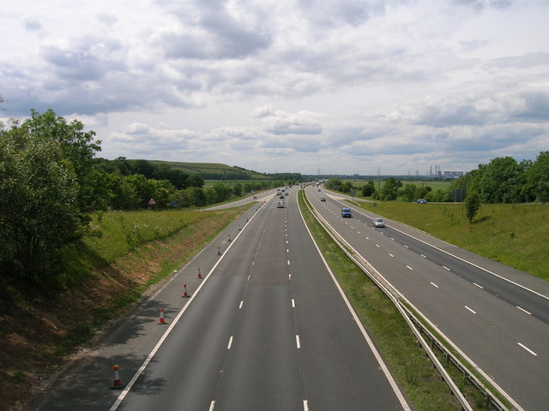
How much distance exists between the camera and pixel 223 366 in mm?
14500

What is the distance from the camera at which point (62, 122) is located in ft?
81.4

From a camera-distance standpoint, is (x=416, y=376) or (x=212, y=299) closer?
(x=416, y=376)

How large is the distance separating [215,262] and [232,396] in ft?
72.9

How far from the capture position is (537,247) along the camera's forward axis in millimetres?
34375

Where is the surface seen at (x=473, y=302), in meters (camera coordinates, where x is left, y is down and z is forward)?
(-10.77, 5.28, 22.86)

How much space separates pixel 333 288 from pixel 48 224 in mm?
15729

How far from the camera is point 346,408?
37.7ft

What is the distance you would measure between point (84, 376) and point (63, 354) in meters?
2.25

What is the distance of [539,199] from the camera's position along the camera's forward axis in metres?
67.9

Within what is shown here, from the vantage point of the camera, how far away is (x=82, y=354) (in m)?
16.0

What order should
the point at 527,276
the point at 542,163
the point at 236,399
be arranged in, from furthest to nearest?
1. the point at 542,163
2. the point at 527,276
3. the point at 236,399

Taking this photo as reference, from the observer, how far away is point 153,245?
117ft

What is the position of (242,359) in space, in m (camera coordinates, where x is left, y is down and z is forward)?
(1.15, 5.49, 15.04)

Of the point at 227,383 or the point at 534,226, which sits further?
the point at 534,226

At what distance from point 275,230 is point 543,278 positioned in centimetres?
3070

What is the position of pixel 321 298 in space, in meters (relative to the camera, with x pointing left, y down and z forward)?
(-2.58, 5.15, 23.30)

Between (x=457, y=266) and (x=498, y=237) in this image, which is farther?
(x=498, y=237)

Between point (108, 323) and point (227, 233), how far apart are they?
32.7 meters

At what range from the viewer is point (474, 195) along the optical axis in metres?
47.5

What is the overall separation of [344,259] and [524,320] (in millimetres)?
15775

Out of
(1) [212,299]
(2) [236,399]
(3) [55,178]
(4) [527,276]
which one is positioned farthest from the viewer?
(4) [527,276]

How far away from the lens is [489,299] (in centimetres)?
2364
